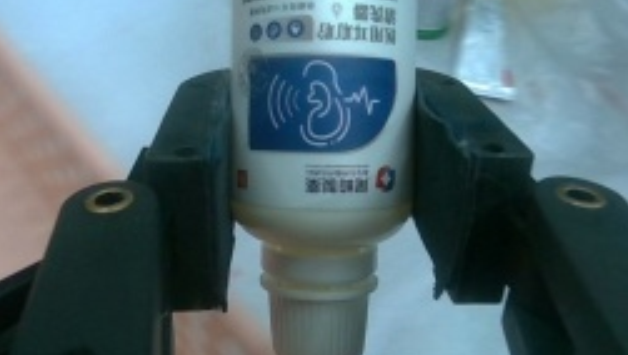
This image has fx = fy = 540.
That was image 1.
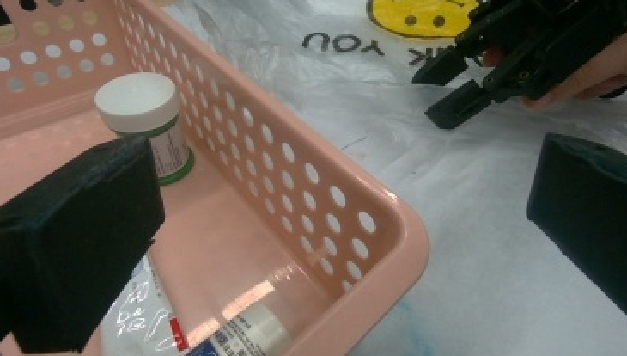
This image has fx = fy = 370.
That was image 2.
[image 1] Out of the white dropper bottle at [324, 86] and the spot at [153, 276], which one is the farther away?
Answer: white dropper bottle at [324, 86]
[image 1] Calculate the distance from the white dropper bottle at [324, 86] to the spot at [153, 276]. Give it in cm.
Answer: 4
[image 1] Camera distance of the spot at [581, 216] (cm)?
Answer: 7
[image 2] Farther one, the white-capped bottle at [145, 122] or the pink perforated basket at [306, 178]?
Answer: white-capped bottle
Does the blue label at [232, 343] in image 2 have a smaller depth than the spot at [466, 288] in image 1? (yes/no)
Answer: no
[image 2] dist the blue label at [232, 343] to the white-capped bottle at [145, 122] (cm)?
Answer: 12
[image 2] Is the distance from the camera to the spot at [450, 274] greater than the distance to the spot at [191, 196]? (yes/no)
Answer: no
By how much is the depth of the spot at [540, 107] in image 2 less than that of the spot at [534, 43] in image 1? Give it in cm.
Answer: 10
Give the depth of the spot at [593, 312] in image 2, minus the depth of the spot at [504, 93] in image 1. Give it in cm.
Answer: -13
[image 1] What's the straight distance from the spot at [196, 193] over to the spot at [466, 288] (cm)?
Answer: 4
